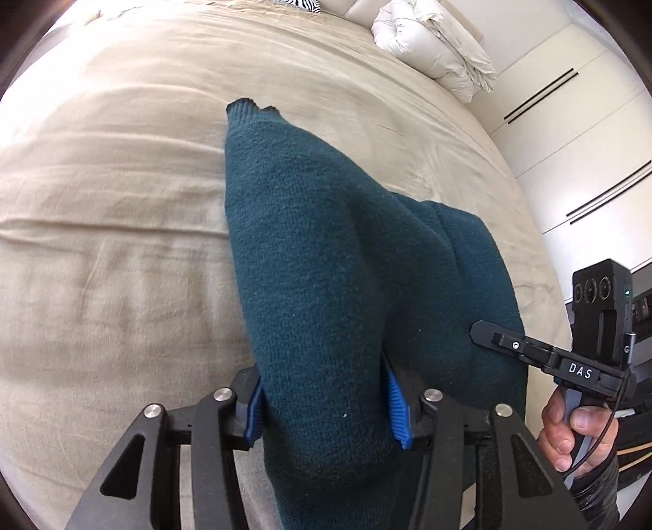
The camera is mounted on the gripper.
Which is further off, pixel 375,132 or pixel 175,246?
Pixel 375,132 lies farther out.
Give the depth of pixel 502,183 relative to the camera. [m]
Somewhere near 0.597 meters.
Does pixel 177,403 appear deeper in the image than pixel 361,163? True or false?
false
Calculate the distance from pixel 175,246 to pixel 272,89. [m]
0.206 meters or so.
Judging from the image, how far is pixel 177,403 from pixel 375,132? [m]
Just about 0.327 meters.
